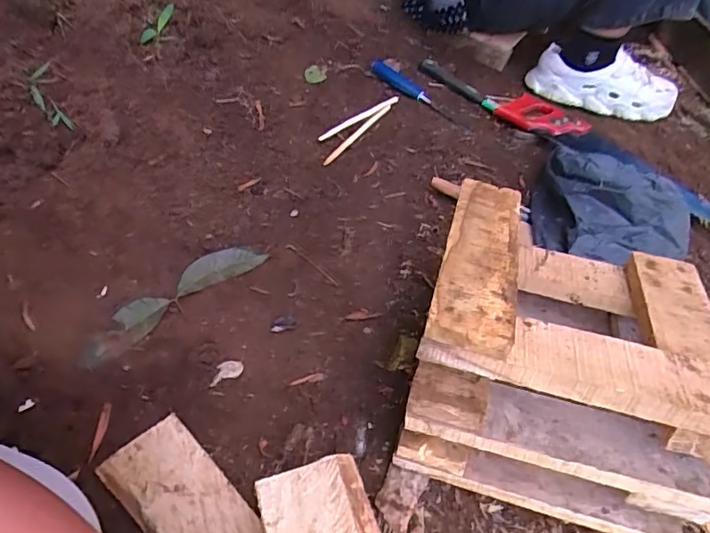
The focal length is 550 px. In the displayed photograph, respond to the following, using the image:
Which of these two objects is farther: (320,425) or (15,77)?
(15,77)

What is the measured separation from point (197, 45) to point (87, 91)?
0.212 metres

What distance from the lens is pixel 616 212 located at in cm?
71.4

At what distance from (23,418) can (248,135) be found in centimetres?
48.1

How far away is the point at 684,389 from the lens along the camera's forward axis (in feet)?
1.262

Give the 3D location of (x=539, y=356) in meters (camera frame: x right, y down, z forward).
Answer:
(0.135, 0.065, 0.401)

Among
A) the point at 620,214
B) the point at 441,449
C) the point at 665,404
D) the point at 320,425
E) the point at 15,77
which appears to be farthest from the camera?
the point at 620,214

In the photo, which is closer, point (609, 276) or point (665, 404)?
point (665, 404)

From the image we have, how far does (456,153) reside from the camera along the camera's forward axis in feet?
2.826

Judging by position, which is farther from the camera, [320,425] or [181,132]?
[181,132]

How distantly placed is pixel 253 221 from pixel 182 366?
0.737ft

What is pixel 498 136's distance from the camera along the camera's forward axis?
0.905m

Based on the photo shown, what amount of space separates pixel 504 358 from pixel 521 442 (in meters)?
0.093

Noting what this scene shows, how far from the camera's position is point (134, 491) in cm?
46.4

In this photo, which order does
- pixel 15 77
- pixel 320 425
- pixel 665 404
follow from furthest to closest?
pixel 15 77 > pixel 320 425 > pixel 665 404

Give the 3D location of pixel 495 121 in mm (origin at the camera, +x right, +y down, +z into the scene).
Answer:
(235, -241, 916)

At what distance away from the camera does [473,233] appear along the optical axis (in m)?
0.482

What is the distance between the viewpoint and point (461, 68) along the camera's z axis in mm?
1057

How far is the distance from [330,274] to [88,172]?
306mm

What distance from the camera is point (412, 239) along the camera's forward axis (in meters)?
0.745

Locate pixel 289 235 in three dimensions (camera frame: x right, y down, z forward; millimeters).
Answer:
(-84, -39, 700)

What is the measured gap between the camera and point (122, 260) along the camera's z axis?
60.8cm

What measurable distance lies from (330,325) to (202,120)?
36.3cm
